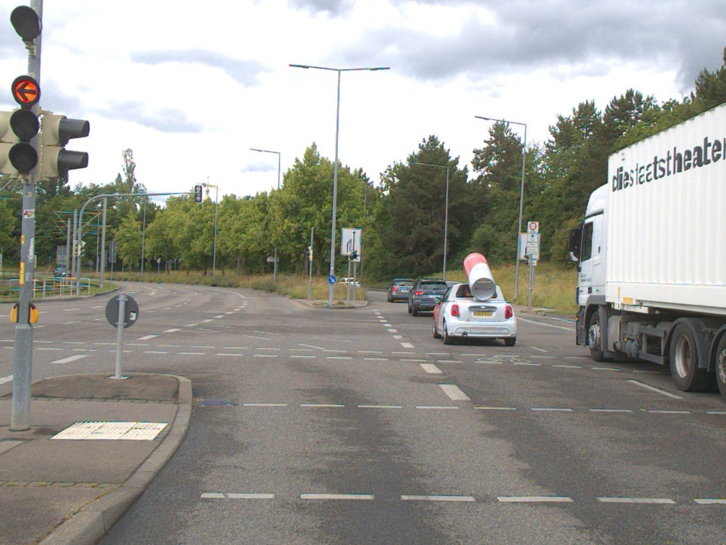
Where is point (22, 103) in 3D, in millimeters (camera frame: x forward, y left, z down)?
(7676, 3012, -1422)

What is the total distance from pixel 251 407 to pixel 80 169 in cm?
329

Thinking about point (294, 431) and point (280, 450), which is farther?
point (294, 431)

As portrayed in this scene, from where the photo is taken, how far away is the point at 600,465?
7208 mm

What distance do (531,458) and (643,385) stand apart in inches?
229

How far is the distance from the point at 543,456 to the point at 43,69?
5620 millimetres

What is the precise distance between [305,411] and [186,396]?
1.62m

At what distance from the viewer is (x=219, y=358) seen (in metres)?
15.6

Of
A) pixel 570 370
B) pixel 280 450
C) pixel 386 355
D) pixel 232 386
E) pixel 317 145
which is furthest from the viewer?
pixel 317 145

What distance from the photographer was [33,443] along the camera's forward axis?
7.54 meters

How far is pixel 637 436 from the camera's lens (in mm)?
8455

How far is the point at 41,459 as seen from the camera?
6.91 metres

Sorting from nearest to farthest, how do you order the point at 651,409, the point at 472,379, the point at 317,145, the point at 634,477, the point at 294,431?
the point at 634,477 < the point at 294,431 < the point at 651,409 < the point at 472,379 < the point at 317,145

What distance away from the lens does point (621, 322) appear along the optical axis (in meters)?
15.3

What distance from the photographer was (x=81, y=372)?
12762 mm

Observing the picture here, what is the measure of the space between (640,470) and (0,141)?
20.4 ft

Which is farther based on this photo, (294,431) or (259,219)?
(259,219)

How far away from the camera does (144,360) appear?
15.0 metres

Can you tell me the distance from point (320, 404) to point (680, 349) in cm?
565

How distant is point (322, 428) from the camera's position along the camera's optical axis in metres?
8.59

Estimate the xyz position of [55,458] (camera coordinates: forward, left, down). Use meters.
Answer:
(6.91, 2.46, 1.41)

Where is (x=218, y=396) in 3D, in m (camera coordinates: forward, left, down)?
(10.80, 1.81, 1.48)

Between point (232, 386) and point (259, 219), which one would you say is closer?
point (232, 386)
